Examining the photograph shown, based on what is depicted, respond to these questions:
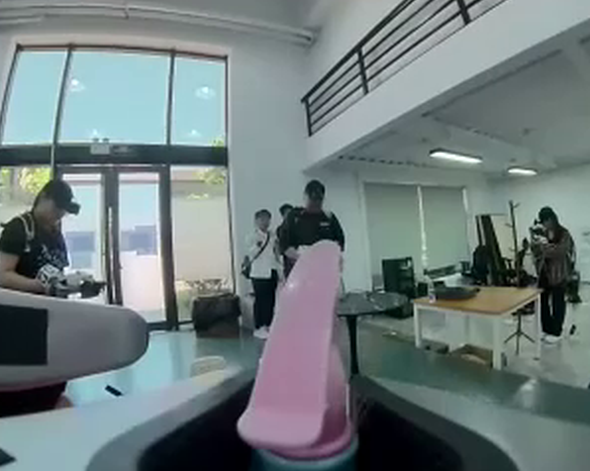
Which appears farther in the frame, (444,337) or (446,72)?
(444,337)

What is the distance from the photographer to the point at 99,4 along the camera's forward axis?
3164 millimetres

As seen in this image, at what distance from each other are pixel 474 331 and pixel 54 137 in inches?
248.24

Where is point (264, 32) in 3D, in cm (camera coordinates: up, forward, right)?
(334.2, 433.9, -54.2)

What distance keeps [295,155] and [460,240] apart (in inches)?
168.20

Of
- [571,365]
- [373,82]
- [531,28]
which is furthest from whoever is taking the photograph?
[373,82]

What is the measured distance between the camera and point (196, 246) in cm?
426.9

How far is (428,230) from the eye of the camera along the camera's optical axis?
19.186 feet

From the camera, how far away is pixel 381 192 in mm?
5432

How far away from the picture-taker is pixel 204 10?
379.8cm

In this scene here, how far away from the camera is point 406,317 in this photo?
14.843ft

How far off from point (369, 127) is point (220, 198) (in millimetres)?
2442

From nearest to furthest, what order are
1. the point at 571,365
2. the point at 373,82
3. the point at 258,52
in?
the point at 571,365
the point at 373,82
the point at 258,52

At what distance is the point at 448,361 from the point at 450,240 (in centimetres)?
432.9

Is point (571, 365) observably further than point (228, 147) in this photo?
No

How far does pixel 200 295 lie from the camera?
4.23 m

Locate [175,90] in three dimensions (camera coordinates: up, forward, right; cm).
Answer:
(224.8, 421.9, -188.7)

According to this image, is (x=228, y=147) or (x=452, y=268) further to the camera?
(x=452, y=268)

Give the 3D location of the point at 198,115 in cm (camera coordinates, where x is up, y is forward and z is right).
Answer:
(184.6, 434.7, -150.4)

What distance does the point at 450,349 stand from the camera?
301.2cm

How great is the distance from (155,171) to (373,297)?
3566 millimetres

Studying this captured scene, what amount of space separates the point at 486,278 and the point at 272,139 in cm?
567.0

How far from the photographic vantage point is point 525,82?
2232 mm
